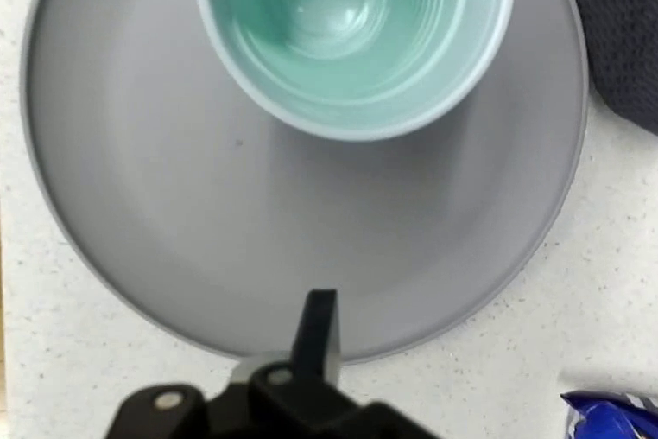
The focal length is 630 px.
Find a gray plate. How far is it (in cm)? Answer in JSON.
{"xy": [178, 212], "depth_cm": 31.3}
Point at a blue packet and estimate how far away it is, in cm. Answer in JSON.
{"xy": [644, 427], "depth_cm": 37.7}
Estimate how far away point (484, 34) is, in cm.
19.8
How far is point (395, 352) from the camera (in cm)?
35.4
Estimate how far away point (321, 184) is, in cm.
32.3
